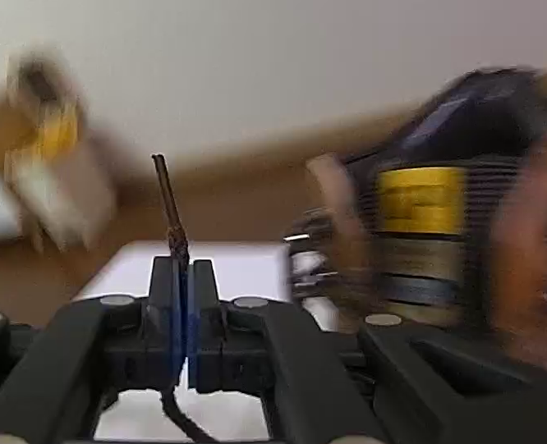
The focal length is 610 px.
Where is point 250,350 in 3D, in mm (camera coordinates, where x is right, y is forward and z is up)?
(-3, 96, -20)

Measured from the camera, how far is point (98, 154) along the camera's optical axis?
8.011 feet

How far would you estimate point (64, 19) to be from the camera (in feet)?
6.788

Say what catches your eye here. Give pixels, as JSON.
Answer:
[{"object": "brown lace", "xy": [169, 209]}]

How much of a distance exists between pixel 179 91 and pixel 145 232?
1.757 feet

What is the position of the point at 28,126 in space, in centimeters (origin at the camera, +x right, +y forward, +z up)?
(-98.8, 230.7, 37.5)

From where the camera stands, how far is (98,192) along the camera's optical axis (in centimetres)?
233.1

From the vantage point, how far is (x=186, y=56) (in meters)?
2.051

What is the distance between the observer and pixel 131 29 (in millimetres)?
2027

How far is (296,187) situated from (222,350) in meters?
1.977

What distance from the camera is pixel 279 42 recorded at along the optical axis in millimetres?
1927

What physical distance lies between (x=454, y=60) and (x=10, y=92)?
1692 mm

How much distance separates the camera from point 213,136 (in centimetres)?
224.9

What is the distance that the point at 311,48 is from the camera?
1916mm
